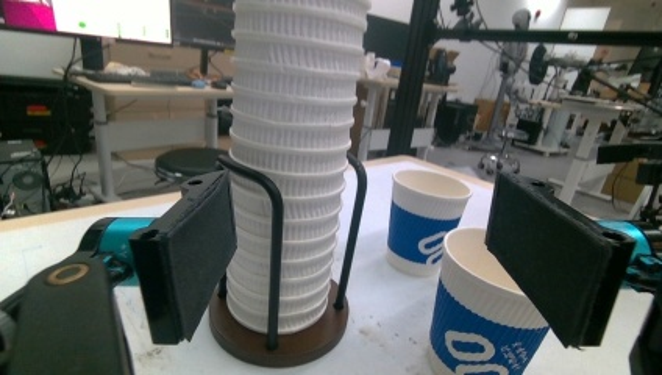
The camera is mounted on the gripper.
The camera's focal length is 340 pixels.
Q1. What distance separates point (17,147) from point (409,288)?
A) 264 cm
B) 603 cm
C) 175 cm
D) 399 cm
A1. C)

Q2. Which is farther from the spot the photo was taken from, point (352,325) or point (17,147)?
A) point (352,325)
B) point (17,147)
A2. B)

Q3. Need depth of point (409,288) from the camera.
A) 10 cm
B) 21 cm
C) 14 cm
D) 32 cm
A3. D)

Q4. the depth at point (75,182)?
A) 178 cm
B) 478 cm
C) 108 cm
D) 291 cm
A4. A)

